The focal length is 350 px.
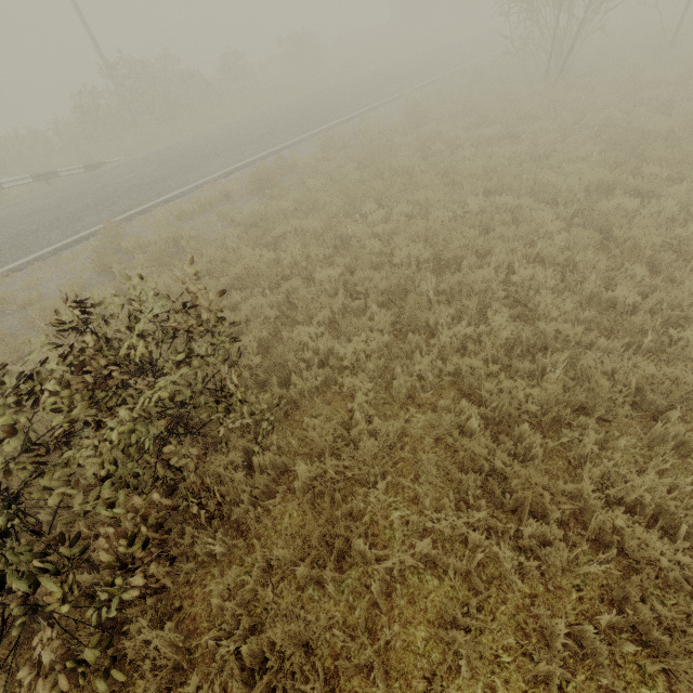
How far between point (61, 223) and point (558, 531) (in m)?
14.0

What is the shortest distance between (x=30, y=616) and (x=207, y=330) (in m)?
2.93

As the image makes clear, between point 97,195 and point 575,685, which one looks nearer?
point 575,685

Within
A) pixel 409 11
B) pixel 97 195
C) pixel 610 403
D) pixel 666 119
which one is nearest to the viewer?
pixel 610 403

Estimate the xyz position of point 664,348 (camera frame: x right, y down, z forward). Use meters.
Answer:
(4.00, 0.02, 4.36)

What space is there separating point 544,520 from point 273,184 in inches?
395

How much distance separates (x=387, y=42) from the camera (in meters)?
34.2

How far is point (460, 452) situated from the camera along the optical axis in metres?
3.28

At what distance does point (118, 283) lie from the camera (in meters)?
7.27

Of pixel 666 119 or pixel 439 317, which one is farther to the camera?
pixel 666 119

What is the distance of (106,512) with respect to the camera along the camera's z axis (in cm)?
263

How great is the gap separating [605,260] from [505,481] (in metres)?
4.03

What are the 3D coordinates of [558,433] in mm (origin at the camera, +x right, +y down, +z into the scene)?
(2355, 970, 3855)

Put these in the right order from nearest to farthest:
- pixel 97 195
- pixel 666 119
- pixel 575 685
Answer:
pixel 575 685
pixel 666 119
pixel 97 195

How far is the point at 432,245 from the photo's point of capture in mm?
6680

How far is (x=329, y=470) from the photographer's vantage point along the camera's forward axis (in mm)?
3545

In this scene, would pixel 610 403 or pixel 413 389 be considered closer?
pixel 610 403

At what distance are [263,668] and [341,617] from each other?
720 millimetres

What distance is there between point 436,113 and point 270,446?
534 inches

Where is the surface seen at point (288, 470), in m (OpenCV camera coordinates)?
(-0.68, 1.45, 4.06)

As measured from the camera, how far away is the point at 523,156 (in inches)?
340

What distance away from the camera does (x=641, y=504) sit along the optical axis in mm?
3156

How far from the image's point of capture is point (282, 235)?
8.09 meters
